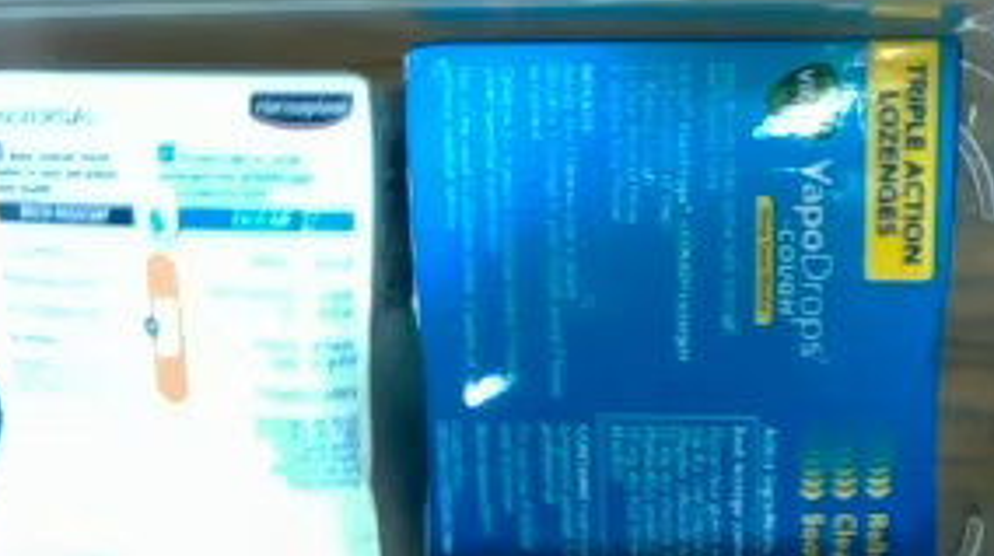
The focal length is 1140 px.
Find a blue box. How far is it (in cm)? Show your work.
Position in the image: (684, 194)
Edges: (428, 391), (936, 391)
Apparent size = 936 − 428 = 508 px
True size ≈ 7.6 cm
Distance = focal length × true size / apparent size = 1140 × 7.6 / 508 = 17.1 cm
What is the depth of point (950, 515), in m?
0.210
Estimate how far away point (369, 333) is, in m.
0.167
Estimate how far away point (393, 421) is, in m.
0.174
